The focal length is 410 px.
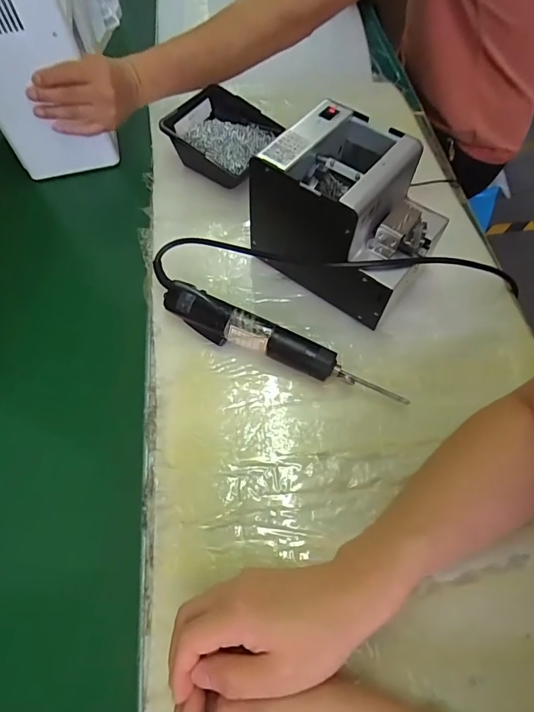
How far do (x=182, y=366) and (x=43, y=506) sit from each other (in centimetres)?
46.1

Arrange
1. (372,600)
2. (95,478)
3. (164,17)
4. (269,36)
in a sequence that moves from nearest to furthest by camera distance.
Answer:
1. (372,600)
2. (269,36)
3. (95,478)
4. (164,17)

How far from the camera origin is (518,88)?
77.8cm

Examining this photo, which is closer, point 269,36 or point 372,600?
point 372,600

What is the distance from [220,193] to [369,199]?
27.0 centimetres

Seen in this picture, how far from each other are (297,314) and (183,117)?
333 mm

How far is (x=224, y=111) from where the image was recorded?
23.33 inches

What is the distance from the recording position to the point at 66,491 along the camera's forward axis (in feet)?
2.384

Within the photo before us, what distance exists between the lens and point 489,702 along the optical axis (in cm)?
31.4

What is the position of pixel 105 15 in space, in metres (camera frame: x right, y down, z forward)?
(-0.281, -0.590, 0.719)

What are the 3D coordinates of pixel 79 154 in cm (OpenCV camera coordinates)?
(-27.5, -29.5, 60.8)

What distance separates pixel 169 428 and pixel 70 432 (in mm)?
409

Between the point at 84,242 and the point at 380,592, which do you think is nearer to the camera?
the point at 380,592

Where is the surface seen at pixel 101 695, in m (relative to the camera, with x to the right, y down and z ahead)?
(-0.246, 0.504, 0.615)

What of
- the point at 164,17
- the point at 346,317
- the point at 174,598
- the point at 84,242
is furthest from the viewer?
the point at 164,17

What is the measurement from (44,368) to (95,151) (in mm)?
352

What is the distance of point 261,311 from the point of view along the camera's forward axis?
0.492 meters

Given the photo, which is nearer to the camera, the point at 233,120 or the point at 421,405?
the point at 421,405

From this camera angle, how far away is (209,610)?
0.277m

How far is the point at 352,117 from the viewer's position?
42.7 centimetres

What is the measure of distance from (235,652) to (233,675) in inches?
0.49

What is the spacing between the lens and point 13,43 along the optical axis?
0.479 m

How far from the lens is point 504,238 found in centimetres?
159.4
